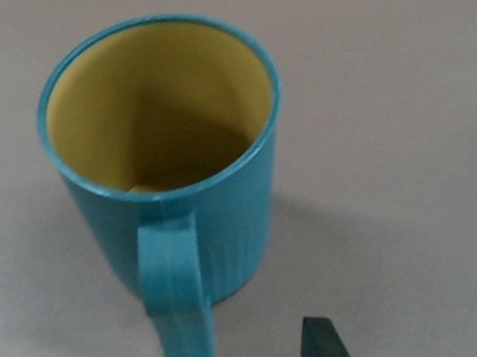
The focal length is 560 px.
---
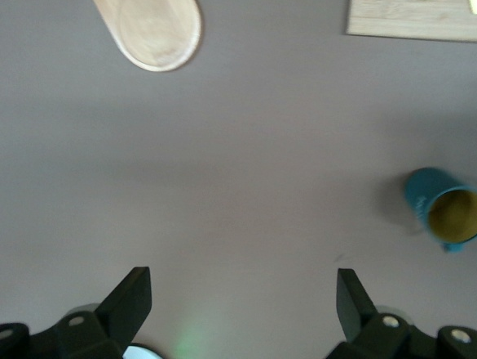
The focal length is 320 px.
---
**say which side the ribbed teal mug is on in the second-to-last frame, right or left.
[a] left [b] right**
[a] left

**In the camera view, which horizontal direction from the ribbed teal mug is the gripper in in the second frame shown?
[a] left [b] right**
[a] left

